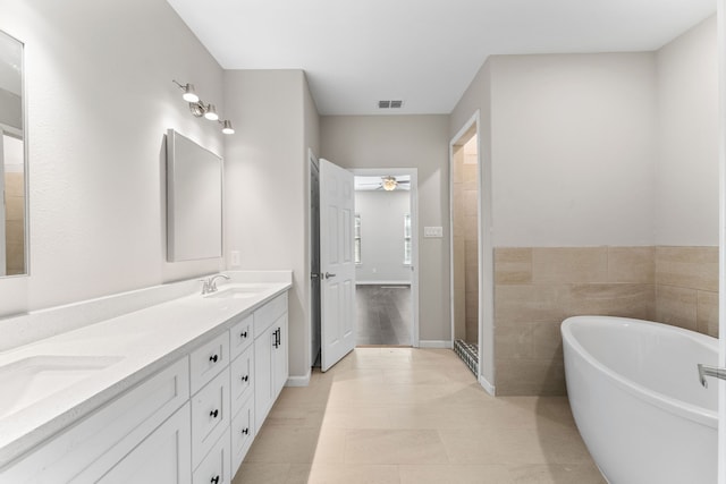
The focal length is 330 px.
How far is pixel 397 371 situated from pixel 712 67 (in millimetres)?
3223

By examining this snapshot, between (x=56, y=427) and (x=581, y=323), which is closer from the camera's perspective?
(x=56, y=427)

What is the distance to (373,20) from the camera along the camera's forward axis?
2217mm

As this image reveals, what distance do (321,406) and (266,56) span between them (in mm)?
2743

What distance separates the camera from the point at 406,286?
913cm

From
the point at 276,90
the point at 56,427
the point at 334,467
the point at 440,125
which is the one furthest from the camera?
the point at 440,125

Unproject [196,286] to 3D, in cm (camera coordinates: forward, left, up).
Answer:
(228, 114, -30)

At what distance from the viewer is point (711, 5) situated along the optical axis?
2.09m

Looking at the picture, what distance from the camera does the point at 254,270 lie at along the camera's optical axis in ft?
9.11

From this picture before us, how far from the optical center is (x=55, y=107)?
51.9 inches

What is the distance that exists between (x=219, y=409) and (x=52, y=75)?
1.53 meters

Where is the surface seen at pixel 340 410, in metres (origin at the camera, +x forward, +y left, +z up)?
(2.44, 0.16, -1.24)

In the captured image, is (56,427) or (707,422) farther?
(707,422)

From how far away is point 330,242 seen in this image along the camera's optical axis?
10.7 ft

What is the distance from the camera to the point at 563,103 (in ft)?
8.59

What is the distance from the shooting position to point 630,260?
102 inches

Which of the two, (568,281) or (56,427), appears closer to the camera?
(56,427)

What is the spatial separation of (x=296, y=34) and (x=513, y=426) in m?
3.09

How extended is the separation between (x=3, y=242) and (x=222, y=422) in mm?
1065

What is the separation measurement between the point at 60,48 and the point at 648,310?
3914mm

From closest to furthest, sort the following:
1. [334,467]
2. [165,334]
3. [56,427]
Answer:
[56,427], [165,334], [334,467]

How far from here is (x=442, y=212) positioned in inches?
151

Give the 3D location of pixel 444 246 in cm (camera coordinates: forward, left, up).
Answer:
(383, -93, -5)
